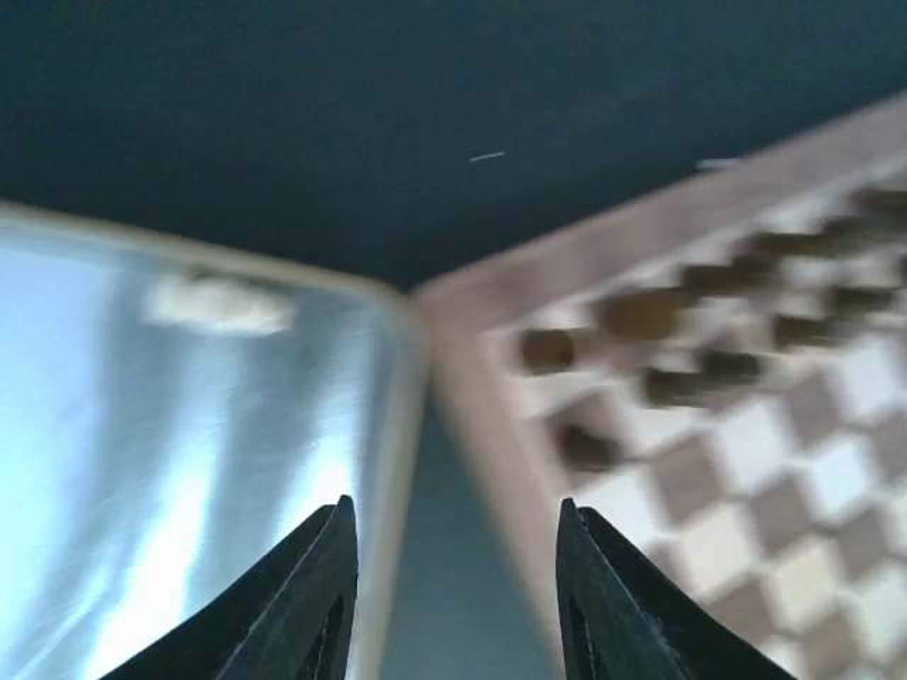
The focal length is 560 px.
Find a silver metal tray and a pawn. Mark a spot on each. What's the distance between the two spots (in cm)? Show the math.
Silver metal tray: at (167, 449), depth ≈ 18.4 cm
Pawn: at (587, 452), depth ≈ 18.5 cm
Difference across the image ≈ 14.0 cm
Depth difference = 18.5 - 18.4 = 0.1 cm
Straight-line distance = sqrt(difference across the image^2 + depth difference^2) = sqrt(14.0^2 + 0.1^2) = 14.0 cm
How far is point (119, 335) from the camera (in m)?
0.183
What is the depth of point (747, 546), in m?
0.206
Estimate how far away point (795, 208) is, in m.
0.219
